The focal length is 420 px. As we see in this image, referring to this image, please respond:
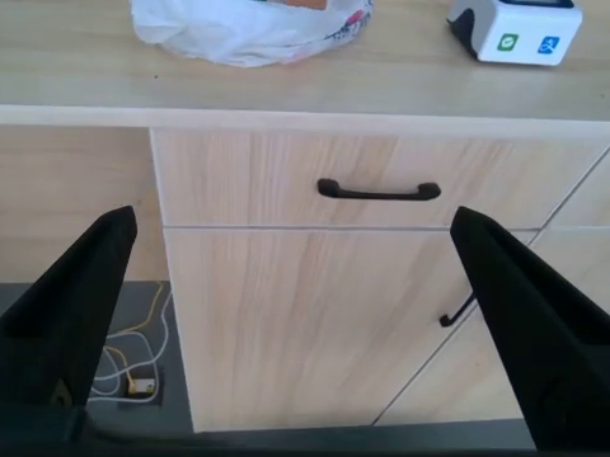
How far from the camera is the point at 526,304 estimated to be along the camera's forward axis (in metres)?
0.101

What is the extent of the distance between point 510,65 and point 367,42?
0.528 ft

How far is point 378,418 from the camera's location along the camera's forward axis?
3.381 ft

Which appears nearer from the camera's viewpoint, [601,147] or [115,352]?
[601,147]

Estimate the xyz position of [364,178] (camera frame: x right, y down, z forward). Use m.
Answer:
(0.062, -0.051, 0.438)

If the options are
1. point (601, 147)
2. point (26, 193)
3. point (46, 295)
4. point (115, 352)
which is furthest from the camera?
point (115, 352)

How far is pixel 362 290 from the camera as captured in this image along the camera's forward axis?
0.597 meters

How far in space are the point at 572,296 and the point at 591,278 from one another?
0.667 m

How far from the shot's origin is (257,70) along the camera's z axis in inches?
16.22

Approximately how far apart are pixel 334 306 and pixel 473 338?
296mm

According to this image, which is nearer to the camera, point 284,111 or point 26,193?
point 284,111

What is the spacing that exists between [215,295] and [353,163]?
0.886ft

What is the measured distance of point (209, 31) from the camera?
33.3 centimetres

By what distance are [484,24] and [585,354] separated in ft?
1.562

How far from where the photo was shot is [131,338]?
1.162 m

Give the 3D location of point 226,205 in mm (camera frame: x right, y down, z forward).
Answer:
(-81, -24, 442)

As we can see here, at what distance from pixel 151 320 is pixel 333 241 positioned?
0.879 metres

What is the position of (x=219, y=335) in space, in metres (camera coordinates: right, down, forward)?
(-0.132, 0.170, 0.646)

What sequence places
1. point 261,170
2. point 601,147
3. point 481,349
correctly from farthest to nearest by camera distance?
point 481,349
point 601,147
point 261,170

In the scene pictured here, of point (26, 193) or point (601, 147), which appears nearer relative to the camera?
point (601, 147)

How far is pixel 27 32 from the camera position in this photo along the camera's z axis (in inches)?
16.37

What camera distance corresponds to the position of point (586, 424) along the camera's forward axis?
8.2 centimetres

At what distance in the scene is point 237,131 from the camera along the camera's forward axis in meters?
0.375
